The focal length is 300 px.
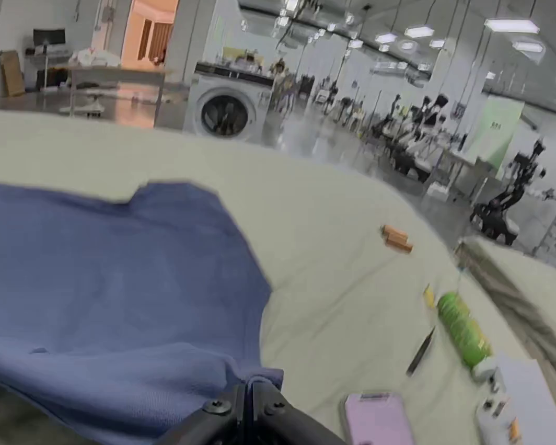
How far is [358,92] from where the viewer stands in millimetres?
7295

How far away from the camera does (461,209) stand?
4197mm

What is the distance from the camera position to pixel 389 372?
34.6 cm

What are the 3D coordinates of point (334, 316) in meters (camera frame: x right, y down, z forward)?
(0.084, 0.136, 0.414)

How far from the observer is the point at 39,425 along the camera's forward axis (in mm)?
167

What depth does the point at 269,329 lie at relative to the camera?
0.361 metres

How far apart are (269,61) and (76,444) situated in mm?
8269

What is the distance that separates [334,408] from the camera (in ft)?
0.920

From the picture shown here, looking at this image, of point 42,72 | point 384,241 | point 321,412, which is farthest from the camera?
point 42,72

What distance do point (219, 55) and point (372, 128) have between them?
4.473m

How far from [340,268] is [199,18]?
721.8 cm

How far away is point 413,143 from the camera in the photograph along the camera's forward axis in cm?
476.1

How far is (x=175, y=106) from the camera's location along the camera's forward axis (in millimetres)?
4803

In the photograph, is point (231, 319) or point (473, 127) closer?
point (231, 319)

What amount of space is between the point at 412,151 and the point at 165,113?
403.4 cm

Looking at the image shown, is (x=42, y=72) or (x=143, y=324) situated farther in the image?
(x=42, y=72)

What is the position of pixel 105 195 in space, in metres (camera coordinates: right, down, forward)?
(-0.347, -0.063, 0.535)

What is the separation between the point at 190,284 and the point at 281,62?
26.177 feet

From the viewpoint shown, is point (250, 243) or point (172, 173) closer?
point (250, 243)

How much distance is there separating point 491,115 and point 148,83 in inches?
220.49

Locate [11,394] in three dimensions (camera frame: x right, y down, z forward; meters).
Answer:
(-0.263, 0.161, 0.176)

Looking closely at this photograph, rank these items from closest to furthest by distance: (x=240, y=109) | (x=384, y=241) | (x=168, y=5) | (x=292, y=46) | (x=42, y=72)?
(x=384, y=241) → (x=240, y=109) → (x=42, y=72) → (x=168, y=5) → (x=292, y=46)

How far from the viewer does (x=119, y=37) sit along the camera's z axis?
552.8cm
